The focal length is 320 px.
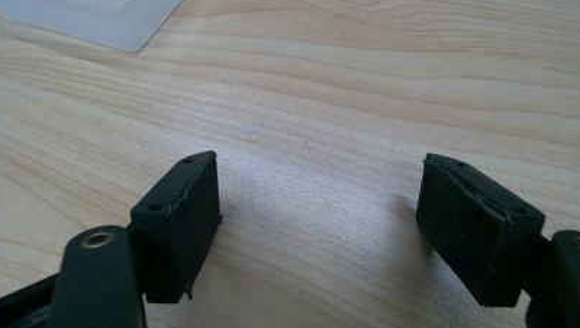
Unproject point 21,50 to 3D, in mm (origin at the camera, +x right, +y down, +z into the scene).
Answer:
(-123, -52, 144)

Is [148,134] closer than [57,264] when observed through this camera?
No

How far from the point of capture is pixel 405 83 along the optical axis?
0.134 m

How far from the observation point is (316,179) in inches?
4.45

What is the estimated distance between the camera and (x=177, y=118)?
4.95 inches

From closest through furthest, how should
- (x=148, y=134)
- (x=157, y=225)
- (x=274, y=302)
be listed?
(x=157, y=225) → (x=274, y=302) → (x=148, y=134)

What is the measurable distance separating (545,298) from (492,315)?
36 millimetres

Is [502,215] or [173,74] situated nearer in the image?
[502,215]

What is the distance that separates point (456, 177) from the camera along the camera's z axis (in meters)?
0.078

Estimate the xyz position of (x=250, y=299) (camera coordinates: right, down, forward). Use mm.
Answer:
(-12, 41, 94)

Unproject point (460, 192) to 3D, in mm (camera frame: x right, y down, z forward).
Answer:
(41, 7, 74)

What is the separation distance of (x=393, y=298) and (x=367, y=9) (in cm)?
13.3

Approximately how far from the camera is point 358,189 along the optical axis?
111 millimetres

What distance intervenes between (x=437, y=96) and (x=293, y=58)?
6.4 cm

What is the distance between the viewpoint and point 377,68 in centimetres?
13.8

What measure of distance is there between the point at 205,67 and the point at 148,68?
25 mm

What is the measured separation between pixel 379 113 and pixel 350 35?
46 millimetres

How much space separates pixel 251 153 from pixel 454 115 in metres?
0.082

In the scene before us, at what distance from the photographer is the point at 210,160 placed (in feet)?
0.284

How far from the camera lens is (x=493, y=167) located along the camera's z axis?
115 mm

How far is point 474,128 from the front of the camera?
0.404 feet

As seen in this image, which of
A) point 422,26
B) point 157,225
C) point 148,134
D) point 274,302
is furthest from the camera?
point 422,26
